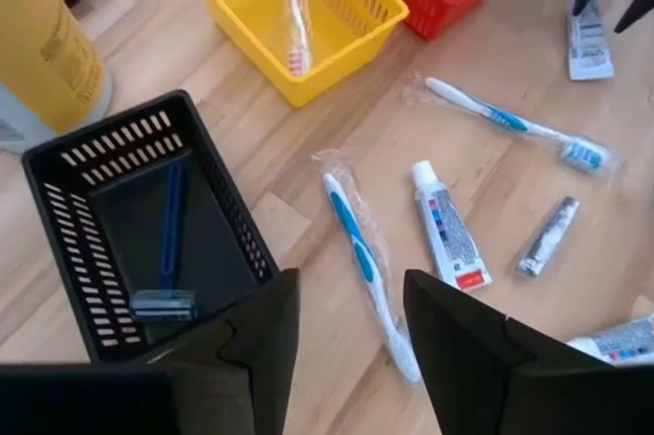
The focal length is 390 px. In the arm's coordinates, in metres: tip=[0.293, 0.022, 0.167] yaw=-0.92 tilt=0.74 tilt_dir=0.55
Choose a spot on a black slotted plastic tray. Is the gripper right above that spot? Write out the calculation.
Black slotted plastic tray: pixel (141, 247)
Where the gripper would land: (313, 344)
Error right in the picture ≈ -0.125 m
Error up in the picture ≈ 0.066 m
Picture right, in the arm's axes = (cos(yaw), sin(yaw)) = (cos(-0.92), sin(-0.92)) = (0.606, -0.796)
Picture up, in the arm's axes = (-sin(yaw), cos(yaw)) = (0.796, 0.606)
Move = error right × picture right + error up × picture up = -0.125 × (0.606, -0.796) + 0.066 × (0.796, 0.606) = (-0.023, 0.139) m
Goal = tip + move = (0.293, 0.022) + (-0.023, 0.139) = (0.270, 0.161) m
Distance to move = √((-0.023)² + 0.139²) = 0.141 m
Lined up (within 0.02 m)? 0.141 ≥ 0.02, so no
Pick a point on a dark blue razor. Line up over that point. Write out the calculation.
Dark blue razor: pixel (165, 247)
Where the gripper would land: (313, 344)
Error right in the picture ≈ -0.106 m
Error up in the picture ≈ 0.064 m
Picture right, in the arm's axes = (cos(yaw), sin(yaw)) = (cos(-0.92), sin(-0.92)) = (0.606, -0.796)
Picture up, in the arm's axes = (-sin(yaw), cos(yaw)) = (0.796, 0.606)
Move = error right × picture right + error up × picture up = -0.106 × (0.606, -0.796) + 0.064 × (0.796, 0.606) = (-0.013, 0.123) m
Goal = tip + move = (0.293, 0.022) + (-0.013, 0.123) = (0.280, 0.145) m
Distance to move = √((-0.013)² + 0.123²) = 0.124 m
Lined up already (within 0.02 m)? 0.124 ≥ 0.02, so no
